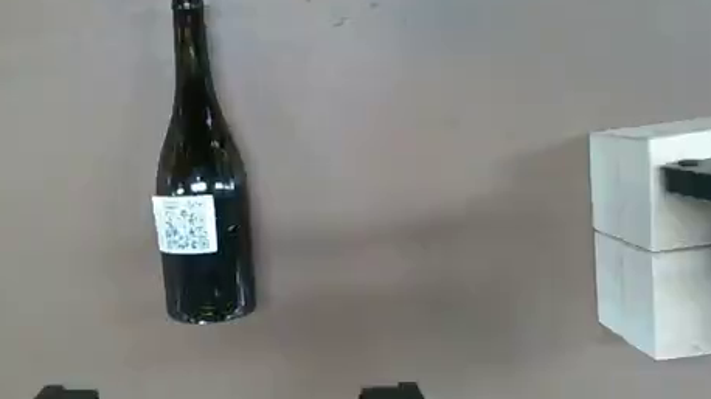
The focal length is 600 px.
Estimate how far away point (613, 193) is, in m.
0.562
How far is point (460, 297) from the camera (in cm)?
61.9
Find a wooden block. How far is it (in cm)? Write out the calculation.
Location: (668, 301)
Edge pixels: (665, 252), (665, 359)
Size in the image = 359 - 252 = 107 px
Physical size ~ 9.7 cm
Distance from the camera = focal length * physical size / size in the image = 600 * 9.7 / 107 = 54.4 cm
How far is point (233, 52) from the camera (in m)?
0.578
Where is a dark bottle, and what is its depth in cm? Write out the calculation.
Location: (199, 202)
Edge pixels: (160, 161), (239, 154)
Size in the image = sqrt((239 - 160)**2 + (161 - 154)**2) = 79 px
Physical size ~ 7.1 cm
Distance from the camera = focal length * physical size / size in the image = 600 * 7.1 / 79 = 53.9 cm
